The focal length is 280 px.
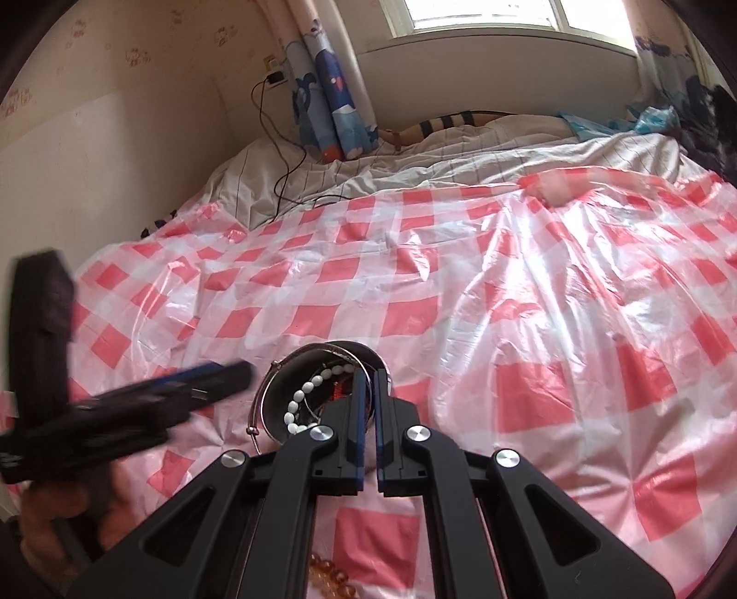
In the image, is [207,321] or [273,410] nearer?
[273,410]

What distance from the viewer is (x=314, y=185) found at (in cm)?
72.0

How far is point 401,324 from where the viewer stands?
282 mm

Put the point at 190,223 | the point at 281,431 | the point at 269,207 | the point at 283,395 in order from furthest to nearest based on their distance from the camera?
the point at 269,207 > the point at 190,223 > the point at 283,395 > the point at 281,431

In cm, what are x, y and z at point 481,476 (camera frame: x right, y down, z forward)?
(3.1, 4.6, 6.4)

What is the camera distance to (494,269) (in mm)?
292

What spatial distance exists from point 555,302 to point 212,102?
4.342ft

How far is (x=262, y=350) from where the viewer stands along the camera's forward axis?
0.962ft

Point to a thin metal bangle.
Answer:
[259,397]

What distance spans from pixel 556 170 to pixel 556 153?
0.470ft

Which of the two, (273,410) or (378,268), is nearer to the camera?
(273,410)

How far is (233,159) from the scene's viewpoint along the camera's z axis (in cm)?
71.9

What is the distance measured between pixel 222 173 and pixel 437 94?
0.75 m

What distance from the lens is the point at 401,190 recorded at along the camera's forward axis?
0.55 meters

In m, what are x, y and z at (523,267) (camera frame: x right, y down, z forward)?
(0.172, -0.047, 0.283)

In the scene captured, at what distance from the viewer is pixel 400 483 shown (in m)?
0.07

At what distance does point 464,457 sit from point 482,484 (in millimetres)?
10

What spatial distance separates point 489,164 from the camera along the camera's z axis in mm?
526
